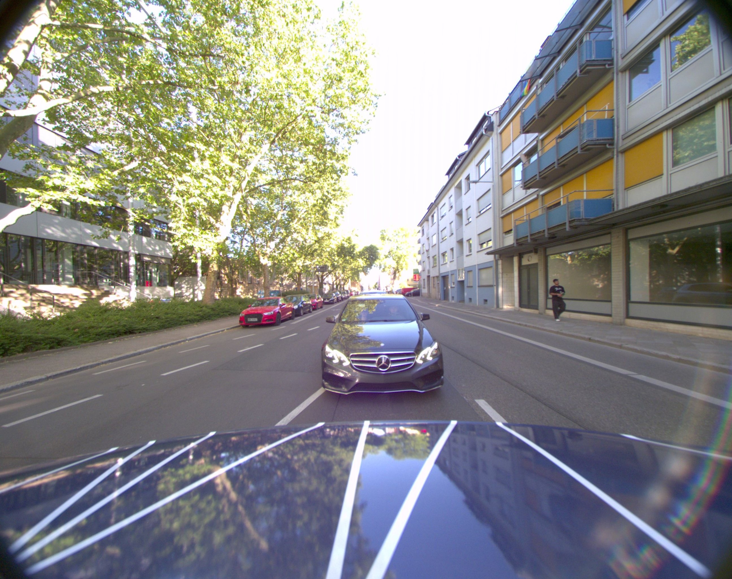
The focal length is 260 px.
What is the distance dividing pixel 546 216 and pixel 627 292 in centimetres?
385

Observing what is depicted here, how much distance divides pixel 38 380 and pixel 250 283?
48946 mm

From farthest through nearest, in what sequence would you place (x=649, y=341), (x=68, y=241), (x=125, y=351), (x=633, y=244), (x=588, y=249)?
(x=68, y=241) → (x=588, y=249) → (x=633, y=244) → (x=125, y=351) → (x=649, y=341)

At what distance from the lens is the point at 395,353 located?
3.53m

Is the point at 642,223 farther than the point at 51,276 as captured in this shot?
No

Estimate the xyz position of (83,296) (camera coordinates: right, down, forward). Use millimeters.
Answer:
(-16207, 247, 14672)

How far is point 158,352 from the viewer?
26.3 ft

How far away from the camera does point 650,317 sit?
319 inches

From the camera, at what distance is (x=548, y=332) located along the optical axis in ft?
30.9

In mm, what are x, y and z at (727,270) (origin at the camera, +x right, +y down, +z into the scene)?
(20403, -1220, 14554)

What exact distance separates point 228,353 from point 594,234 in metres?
13.5

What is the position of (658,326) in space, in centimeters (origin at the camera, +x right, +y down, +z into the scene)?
(892, 104, 789)

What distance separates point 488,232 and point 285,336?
16.4 meters

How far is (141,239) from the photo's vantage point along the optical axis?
79.5ft

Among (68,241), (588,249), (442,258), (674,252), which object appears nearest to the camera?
(588,249)

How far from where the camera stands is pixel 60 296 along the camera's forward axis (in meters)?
13.7

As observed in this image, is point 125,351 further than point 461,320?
No

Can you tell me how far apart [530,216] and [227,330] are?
14.7 metres

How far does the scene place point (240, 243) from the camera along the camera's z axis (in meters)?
40.1

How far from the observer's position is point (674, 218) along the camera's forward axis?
7317 mm

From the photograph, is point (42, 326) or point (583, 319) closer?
point (42, 326)

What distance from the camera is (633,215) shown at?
7.49m

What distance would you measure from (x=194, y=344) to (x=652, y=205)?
48.4 feet
